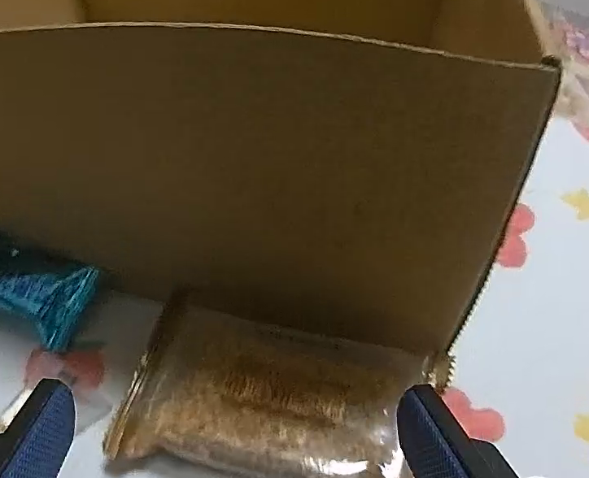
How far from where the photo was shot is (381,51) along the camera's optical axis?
0.091 metres

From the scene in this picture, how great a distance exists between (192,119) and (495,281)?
151 mm

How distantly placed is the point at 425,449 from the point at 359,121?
7.3 cm

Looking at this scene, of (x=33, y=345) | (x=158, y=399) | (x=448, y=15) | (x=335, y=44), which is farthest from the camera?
(x=448, y=15)

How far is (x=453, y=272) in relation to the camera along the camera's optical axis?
135mm

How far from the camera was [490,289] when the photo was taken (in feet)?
0.667

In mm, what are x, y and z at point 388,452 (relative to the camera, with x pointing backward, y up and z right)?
(-140, -64, 30)

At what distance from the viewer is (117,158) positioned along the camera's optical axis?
0.442 ft

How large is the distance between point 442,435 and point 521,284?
12.9 centimetres

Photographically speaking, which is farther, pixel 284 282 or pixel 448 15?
pixel 448 15

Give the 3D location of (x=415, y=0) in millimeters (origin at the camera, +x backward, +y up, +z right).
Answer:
(-296, 155, 82)

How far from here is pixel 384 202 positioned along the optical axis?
12.1 cm

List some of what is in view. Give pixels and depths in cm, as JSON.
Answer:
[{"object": "teal snack", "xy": [30, 293], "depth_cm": 17.9}, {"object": "cracker pack", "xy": [274, 406], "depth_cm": 14.9}]

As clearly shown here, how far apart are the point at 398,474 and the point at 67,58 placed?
5.79 inches

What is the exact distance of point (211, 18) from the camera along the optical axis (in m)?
0.341

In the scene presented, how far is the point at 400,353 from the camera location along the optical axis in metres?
0.163

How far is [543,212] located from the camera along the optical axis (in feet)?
0.765

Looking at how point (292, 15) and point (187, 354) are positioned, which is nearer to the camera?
point (187, 354)
